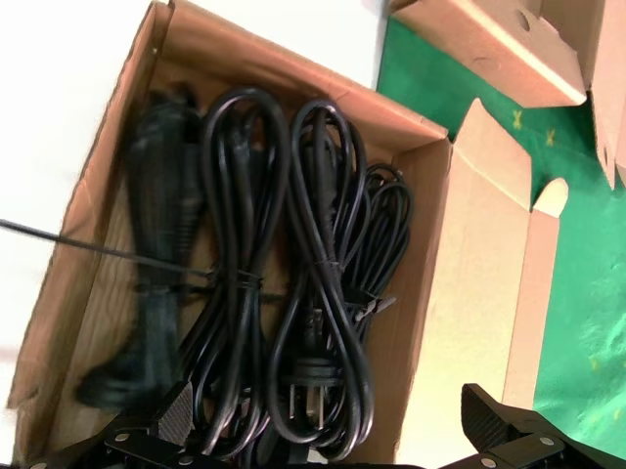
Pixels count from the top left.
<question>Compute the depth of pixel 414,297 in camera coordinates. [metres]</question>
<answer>0.250 m.</answer>
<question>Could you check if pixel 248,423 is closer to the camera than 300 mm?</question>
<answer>Yep.</answer>
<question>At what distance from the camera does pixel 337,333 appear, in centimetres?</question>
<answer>19.3 cm.</answer>
